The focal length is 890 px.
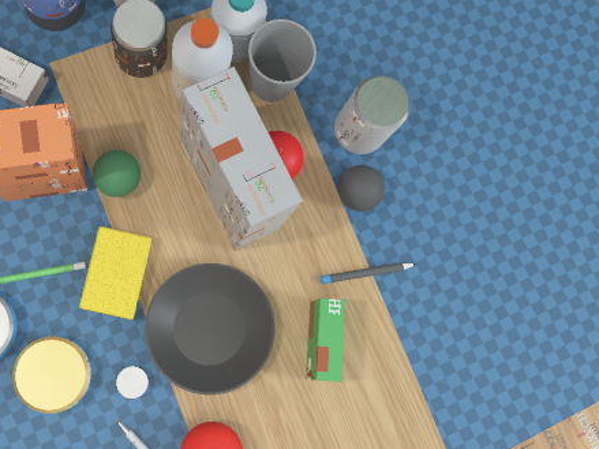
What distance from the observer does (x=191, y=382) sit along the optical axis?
1.029 metres

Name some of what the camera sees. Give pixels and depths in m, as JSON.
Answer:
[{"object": "sponge", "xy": [116, 273], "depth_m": 1.026}, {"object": "can", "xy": [51, 374], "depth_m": 0.992}, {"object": "jar", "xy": [139, 37], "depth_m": 0.993}]

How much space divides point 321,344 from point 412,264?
173 mm

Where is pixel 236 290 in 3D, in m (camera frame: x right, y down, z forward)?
(-0.075, 0.078, 1.061)

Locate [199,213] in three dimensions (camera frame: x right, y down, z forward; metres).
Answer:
(-0.121, -0.013, 1.079)

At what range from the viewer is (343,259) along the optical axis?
1097 mm

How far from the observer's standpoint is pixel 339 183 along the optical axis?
1.078 m

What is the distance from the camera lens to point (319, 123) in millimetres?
1121

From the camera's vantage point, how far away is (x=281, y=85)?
1.011 meters

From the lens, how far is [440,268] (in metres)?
1.115

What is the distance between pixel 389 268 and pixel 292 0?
36.4 cm

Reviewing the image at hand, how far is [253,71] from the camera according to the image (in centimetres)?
102.2

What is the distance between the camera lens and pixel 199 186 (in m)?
1.084
